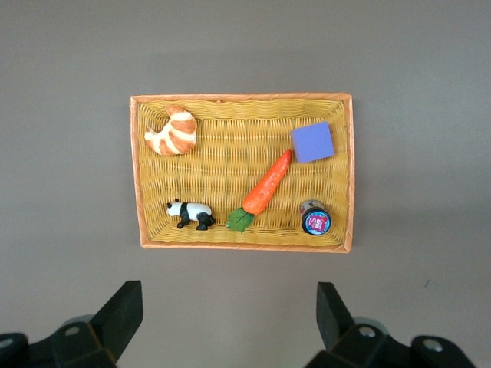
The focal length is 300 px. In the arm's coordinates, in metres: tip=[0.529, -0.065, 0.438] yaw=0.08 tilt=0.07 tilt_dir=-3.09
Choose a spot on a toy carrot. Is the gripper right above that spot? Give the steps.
Toy carrot: pixel (255, 203)
Going straight down, the gripper lands at: (257, 201)
Gap right in the picture ≈ -0.005 m
Gap up in the picture ≈ -0.003 m
Picture right, in the arm's axes = (cos(yaw), sin(yaw)) = (cos(0.08), sin(0.08)) = (0.997, 0.080)
Picture up, in the arm's axes = (-sin(yaw), cos(yaw)) = (-0.080, 0.997)
Move = gap right × picture right + gap up × picture up = -0.005 × (0.997, 0.080) + (-0.003) × (-0.080, 0.997) = (-0.005, -0.003) m
Goal = tip + move = (0.529, -0.065) + (-0.005, -0.003) = (0.524, -0.068) m
Length of the move = √((-0.005)² + (-0.003)²) = 0.006 m
Lined up (within 0.02 m)? 0.006 < 0.02, so yes
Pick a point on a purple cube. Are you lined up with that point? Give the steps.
Purple cube: pixel (312, 141)
Going straight down, the gripper lands at: (257, 201)
Gap right in the picture ≈ 0.099 m
Gap up in the picture ≈ 0.108 m
Picture right, in the arm's axes = (cos(yaw), sin(yaw)) = (cos(0.08), sin(0.08)) = (0.997, 0.080)
Picture up, in the arm's axes = (-sin(yaw), cos(yaw)) = (-0.080, 0.997)
Move = gap right × picture right + gap up × picture up = 0.099 × (0.997, 0.080) + 0.108 × (-0.080, 0.997) = (0.090, 0.116) m
Goal = tip + move = (0.529, -0.065) + (0.090, 0.116) = (0.619, 0.051) m
Length of the move = √(0.090² + 0.116²) = 0.147 m
Lined up (within 0.02 m)? 0.147 ≥ 0.02, so no
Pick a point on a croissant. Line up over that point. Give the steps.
Croissant: pixel (176, 139)
Going straight down, the gripper lands at: (257, 201)
Gap right in the picture ≈ -0.147 m
Gap up in the picture ≈ 0.119 m
Picture right, in the arm's axes = (cos(yaw), sin(yaw)) = (cos(0.08), sin(0.08)) = (0.997, 0.080)
Picture up, in the arm's axes = (-sin(yaw), cos(yaw)) = (-0.080, 0.997)
Move = gap right × picture right + gap up × picture up = -0.147 × (0.997, 0.080) + 0.119 × (-0.080, 0.997) = (-0.156, 0.107) m
Goal = tip + move = (0.529, -0.065) + (-0.156, 0.107) = (0.373, 0.042) m
Length of the move = √((-0.156)² + 0.107²) = 0.189 m
Lined up to begin with (within 0.02 m)? 0.189 ≥ 0.02, so no
